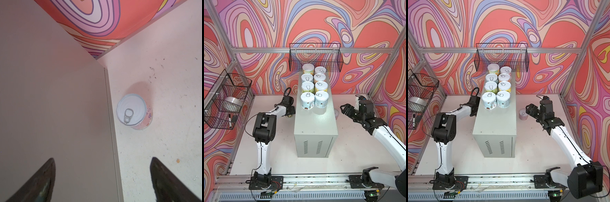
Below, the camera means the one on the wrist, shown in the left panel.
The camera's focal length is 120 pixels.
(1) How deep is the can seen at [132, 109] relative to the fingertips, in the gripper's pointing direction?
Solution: 0.173 m
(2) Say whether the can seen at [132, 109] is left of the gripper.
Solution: No
